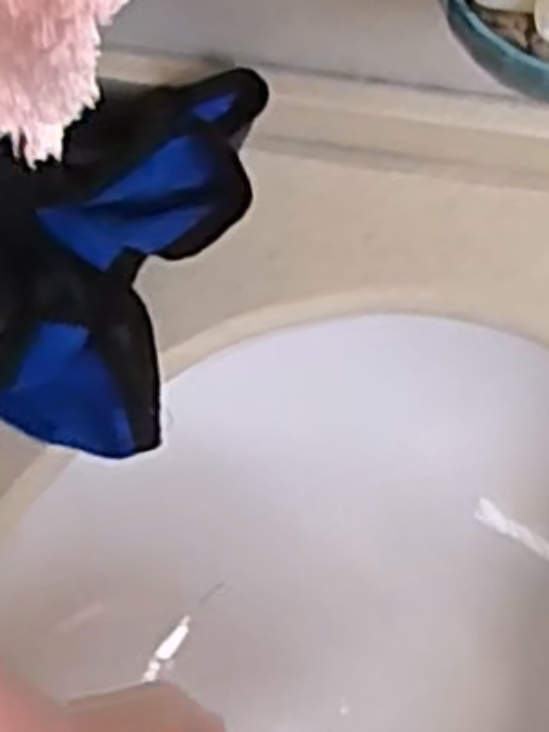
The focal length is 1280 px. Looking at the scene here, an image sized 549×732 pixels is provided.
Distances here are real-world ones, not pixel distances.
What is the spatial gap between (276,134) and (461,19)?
19.6 centimetres

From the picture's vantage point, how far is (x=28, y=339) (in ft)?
1.563

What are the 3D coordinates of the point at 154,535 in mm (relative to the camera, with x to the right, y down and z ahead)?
(-52, 74, 583)

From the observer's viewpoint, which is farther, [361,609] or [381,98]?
[361,609]

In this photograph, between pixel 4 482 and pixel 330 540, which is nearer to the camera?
pixel 4 482

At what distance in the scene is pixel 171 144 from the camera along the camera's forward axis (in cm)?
46.0

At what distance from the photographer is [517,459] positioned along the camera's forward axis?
24.16 inches

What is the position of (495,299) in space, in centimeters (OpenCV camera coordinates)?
(8.5, -2.5, 49.2)

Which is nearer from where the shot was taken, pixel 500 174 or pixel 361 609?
pixel 500 174

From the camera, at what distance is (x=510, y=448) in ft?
2.012

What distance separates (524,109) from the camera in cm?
46.6

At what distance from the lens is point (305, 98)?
478mm

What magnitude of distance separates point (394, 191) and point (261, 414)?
142 mm

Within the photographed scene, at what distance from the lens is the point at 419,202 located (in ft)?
1.647

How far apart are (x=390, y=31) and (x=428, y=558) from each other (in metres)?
0.271

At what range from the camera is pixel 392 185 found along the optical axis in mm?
504

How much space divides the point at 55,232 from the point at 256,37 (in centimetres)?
10.4

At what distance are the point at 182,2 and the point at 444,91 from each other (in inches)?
4.04

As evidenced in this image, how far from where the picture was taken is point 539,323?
487 mm

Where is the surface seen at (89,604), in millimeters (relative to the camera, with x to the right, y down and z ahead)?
(-79, 102, 577)

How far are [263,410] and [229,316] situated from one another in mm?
106
